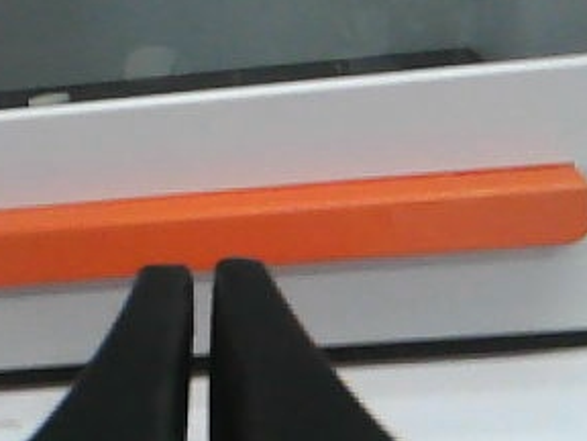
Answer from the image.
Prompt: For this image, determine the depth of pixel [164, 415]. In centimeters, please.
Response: 8.5 centimeters

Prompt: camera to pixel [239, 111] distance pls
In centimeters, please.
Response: 36.5 centimeters

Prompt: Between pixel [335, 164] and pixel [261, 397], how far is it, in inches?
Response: 11.3 inches

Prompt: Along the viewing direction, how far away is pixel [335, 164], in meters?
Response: 0.373 meters

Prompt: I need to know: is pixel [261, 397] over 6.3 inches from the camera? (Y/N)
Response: N

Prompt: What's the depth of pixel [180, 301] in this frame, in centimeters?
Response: 10.6 centimeters

